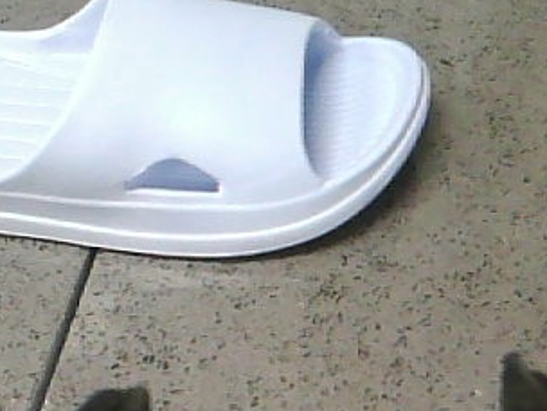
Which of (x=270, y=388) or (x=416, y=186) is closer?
(x=270, y=388)

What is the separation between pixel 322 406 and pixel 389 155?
91 millimetres

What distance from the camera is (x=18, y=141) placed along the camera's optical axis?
1.053 ft

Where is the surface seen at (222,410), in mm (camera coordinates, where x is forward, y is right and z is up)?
(274, -16, -63)

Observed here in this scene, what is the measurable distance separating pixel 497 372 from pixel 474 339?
0.044 ft

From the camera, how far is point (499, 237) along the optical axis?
316 mm

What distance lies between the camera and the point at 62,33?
35.5cm

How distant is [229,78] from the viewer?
0.308 m

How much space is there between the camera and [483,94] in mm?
368

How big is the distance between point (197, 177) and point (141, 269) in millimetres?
40

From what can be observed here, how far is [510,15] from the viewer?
15.83 inches

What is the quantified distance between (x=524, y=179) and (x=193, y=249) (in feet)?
0.422

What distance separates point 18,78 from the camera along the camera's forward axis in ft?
1.129

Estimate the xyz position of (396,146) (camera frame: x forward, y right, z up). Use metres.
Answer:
(0.312, 0.044, 0.021)

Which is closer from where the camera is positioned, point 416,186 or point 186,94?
point 186,94

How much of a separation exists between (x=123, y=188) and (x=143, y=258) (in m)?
0.030

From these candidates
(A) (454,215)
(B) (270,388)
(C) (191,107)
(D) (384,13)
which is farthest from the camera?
(D) (384,13)

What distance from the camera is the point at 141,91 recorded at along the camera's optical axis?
0.981 feet

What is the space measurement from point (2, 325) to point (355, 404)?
11.9 centimetres

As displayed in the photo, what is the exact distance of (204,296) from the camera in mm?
304

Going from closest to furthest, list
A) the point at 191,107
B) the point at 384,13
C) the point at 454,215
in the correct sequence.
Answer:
the point at 191,107 → the point at 454,215 → the point at 384,13

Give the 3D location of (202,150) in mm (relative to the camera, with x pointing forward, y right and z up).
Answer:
(298, -24, 18)

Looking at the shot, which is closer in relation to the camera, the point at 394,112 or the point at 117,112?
the point at 117,112
